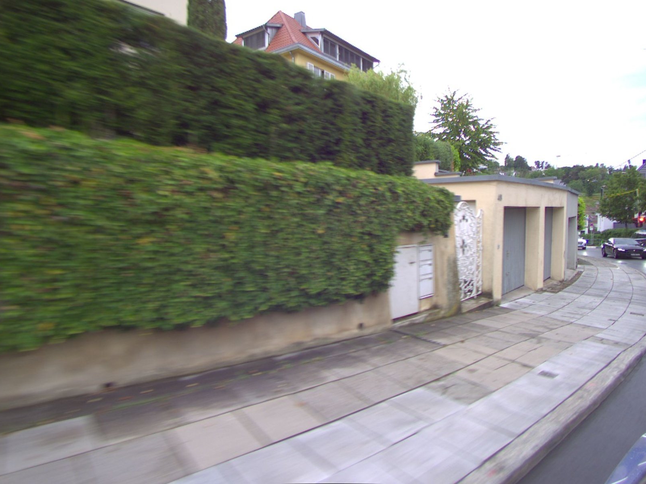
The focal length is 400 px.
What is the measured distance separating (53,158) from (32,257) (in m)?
0.72

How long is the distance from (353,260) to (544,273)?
363 inches

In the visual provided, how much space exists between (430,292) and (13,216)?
5383 millimetres

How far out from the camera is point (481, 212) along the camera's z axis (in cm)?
805

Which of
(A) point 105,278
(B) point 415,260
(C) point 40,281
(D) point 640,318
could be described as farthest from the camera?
(D) point 640,318

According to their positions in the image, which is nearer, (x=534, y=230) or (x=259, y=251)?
(x=259, y=251)

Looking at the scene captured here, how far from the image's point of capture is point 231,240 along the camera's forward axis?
12.8 ft

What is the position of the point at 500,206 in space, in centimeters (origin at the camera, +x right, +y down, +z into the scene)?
(355, -69, 794)

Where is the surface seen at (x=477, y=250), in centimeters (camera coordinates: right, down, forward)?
(306, 16, 788)

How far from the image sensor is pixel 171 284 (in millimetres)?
3513

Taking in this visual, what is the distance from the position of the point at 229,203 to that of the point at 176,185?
1.74 ft

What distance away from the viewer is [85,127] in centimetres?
377

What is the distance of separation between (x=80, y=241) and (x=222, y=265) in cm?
117

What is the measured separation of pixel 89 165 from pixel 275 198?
166 cm

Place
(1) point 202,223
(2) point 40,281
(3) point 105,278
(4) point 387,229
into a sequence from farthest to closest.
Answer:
(4) point 387,229 > (1) point 202,223 > (3) point 105,278 > (2) point 40,281

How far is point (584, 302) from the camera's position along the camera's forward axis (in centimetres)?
877

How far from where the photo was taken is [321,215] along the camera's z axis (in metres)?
4.55

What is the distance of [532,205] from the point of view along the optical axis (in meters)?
10.2

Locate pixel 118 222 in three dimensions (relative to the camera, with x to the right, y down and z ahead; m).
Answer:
(-1.65, -0.15, 3.27)

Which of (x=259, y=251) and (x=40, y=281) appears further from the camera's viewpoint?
(x=259, y=251)

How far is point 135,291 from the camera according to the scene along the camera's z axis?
130 inches

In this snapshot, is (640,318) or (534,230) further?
(534,230)

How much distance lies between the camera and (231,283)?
153 inches
